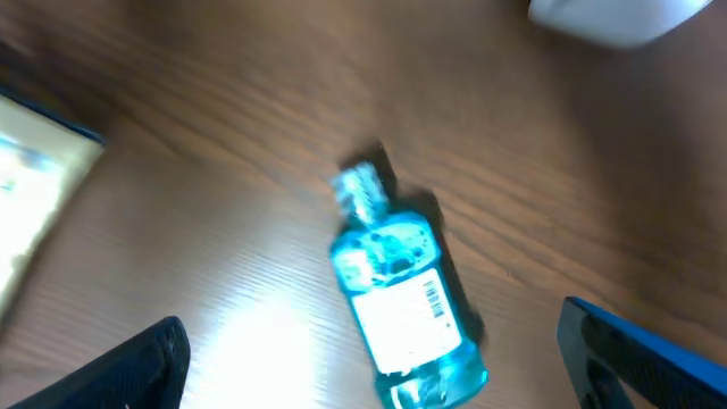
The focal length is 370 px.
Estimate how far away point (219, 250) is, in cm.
26.8
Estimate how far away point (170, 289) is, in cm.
27.0
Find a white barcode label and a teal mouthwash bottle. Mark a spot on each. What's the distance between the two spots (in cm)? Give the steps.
White barcode label: pixel (404, 314), depth ≈ 23.7 cm
Teal mouthwash bottle: pixel (384, 250), depth ≈ 23.6 cm
Offset across the image ≈ 4.3 cm
Depth offset = 23.7 − 23.6 = 0.1 cm
Distance = √(offset across the image² + depth offset²) = √(4.3² + 0.1²) = 4.3 cm
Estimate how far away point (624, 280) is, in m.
0.277
